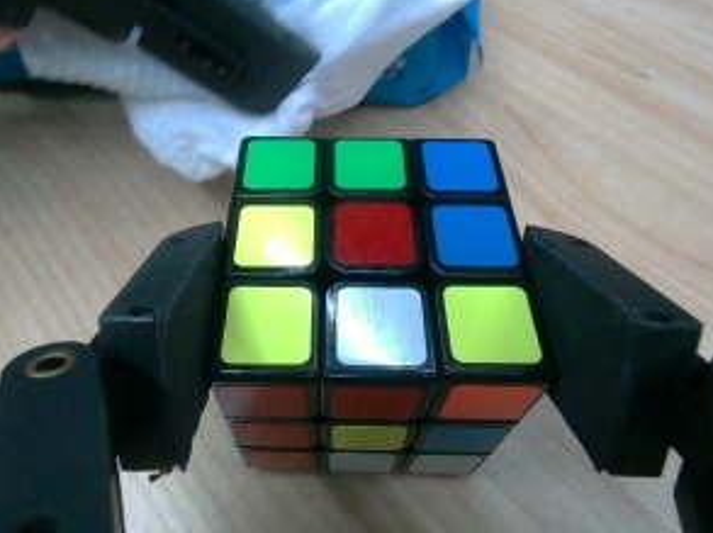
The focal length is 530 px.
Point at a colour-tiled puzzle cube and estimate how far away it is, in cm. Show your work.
Position in the image: (380, 376)
Opposite edges: (222, 306), (531, 306)
Apparent size = 531 - 222 = 309 px
Physical size ~ 4.6 cm
Distance from the camera = focal length * physical size / apparent size = 530 * 4.6 / 309 = 7.9 cm
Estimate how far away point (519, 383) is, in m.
0.074
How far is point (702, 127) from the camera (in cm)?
19.6
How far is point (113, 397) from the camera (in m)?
0.067
